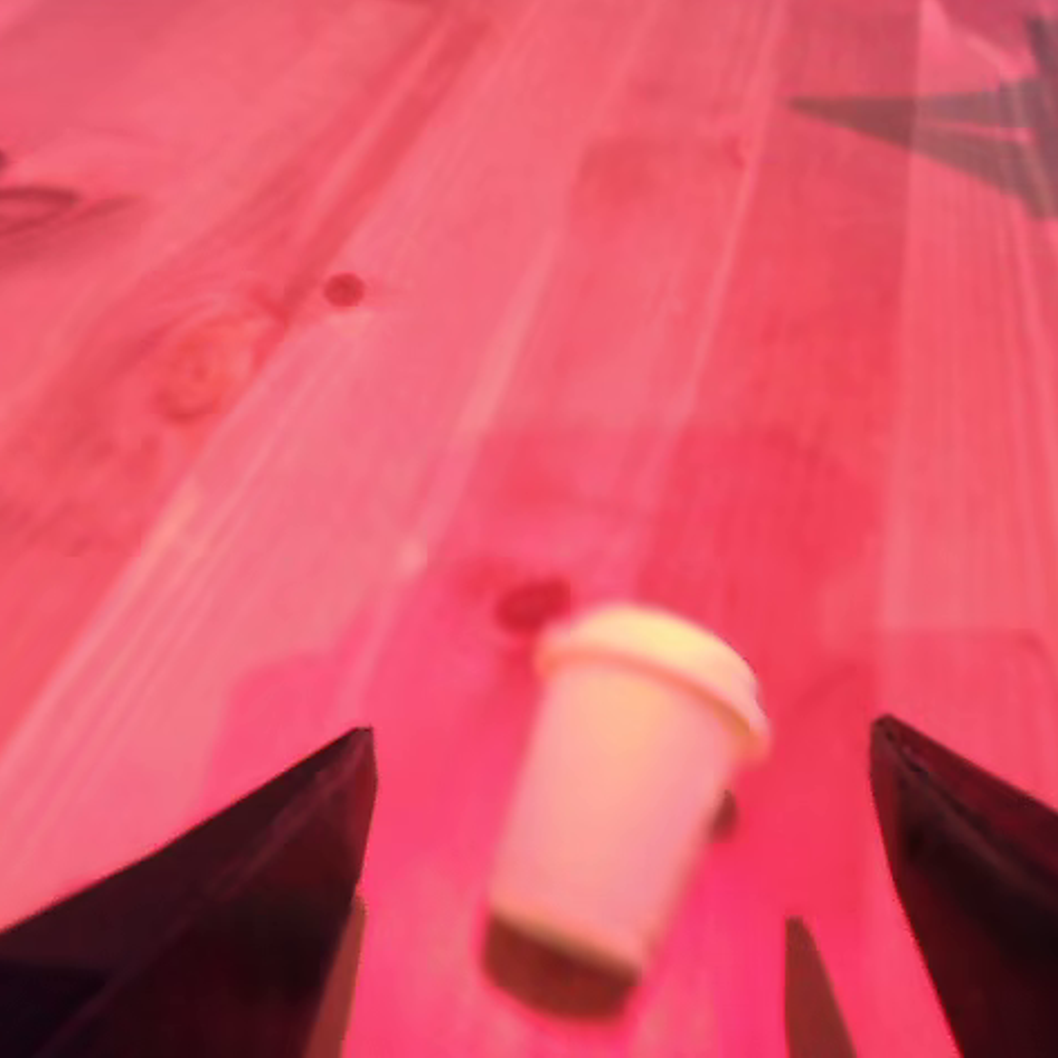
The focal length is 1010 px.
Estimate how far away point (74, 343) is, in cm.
22.4
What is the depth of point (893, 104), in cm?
32.2
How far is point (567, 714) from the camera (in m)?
0.144
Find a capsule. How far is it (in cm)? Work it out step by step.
Position in the image: (627, 790)
Edges: (513, 791), (715, 833)
Apparent span = √((715 − 513)² + (833 − 791)²) = 206 px
True span ≈ 3.0 cm
Depth = focal length × true span / apparent span = 1010 × 3.0 / 206 = 14.7 cm
